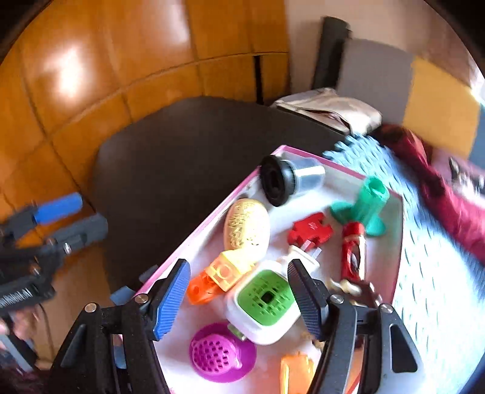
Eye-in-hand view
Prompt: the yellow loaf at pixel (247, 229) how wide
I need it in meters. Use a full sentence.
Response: The yellow loaf at pixel (247, 229) is approximately 0.04 m in width.

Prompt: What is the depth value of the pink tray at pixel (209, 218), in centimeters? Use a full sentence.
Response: In camera coordinates, the pink tray at pixel (209, 218) has a depth of 19 cm.

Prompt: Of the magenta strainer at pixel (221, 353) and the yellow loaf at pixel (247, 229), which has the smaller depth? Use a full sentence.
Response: Of the magenta strainer at pixel (221, 353) and the yellow loaf at pixel (247, 229), the camera is closer to the magenta strainer.

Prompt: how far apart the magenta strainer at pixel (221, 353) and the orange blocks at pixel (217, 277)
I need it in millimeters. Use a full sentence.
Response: Measured point to point, the magenta strainer at pixel (221, 353) and the orange blocks at pixel (217, 277) are 60 mm apart.

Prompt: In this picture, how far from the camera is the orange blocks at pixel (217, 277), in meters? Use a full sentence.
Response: In camera coordinates, the orange blocks at pixel (217, 277) has a depth of 0.14 m.

